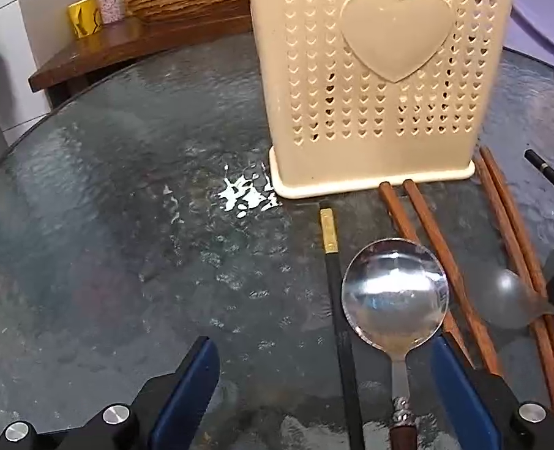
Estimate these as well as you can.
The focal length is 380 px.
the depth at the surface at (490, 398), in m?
0.073 meters

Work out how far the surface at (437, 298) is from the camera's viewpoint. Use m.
0.138 meters

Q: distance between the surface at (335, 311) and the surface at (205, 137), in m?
0.193 meters

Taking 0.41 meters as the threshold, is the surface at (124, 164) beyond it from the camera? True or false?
false

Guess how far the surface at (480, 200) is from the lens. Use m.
0.209 meters

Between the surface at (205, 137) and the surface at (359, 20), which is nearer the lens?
the surface at (359, 20)

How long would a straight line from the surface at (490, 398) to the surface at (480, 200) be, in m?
0.166 meters

